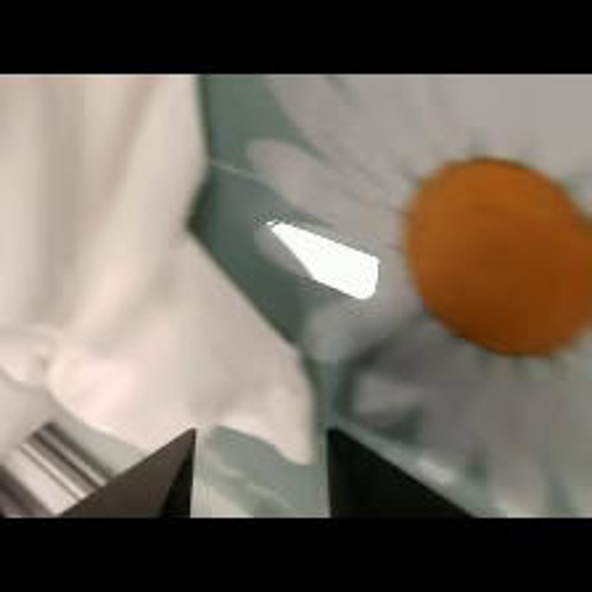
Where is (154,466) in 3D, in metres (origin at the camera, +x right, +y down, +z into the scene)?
(-0.027, 0.036, 0.160)

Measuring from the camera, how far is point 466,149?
0.357 feet

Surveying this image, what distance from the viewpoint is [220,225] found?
6.62 inches

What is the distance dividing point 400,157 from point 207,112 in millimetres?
55

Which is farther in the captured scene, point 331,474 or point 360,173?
point 331,474

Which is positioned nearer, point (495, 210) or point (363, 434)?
point (495, 210)

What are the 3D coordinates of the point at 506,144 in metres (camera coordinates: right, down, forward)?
(0.042, -0.032, 0.104)

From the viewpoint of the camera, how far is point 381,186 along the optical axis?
125 mm

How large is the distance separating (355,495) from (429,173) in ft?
0.29

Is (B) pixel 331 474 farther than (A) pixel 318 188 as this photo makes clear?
Yes

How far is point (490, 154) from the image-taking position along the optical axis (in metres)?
0.11

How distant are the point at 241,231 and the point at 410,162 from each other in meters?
0.06

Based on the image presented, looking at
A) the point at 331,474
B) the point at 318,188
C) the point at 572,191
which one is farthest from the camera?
the point at 331,474

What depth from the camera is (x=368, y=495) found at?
15.1 cm

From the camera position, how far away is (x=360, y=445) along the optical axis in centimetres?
17.5

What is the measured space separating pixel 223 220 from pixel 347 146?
0.163 feet

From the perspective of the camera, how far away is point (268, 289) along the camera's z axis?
0.17 metres

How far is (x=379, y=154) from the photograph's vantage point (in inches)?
4.81

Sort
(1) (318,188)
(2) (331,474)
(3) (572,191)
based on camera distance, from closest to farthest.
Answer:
1. (3) (572,191)
2. (1) (318,188)
3. (2) (331,474)

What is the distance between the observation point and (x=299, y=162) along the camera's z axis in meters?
0.14

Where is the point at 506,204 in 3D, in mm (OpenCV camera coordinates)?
(44, -22, 108)
